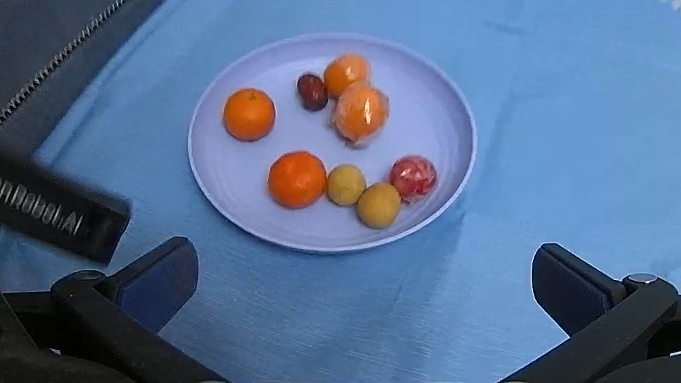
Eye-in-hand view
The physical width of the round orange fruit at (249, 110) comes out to 3.9 cm.
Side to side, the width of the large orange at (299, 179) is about 3.9 cm.
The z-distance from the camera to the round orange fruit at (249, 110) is 36.4 cm.
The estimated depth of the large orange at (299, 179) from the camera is 32.6 cm.
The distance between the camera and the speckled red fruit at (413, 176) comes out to 33.0 cm.
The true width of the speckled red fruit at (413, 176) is 2.8 cm.
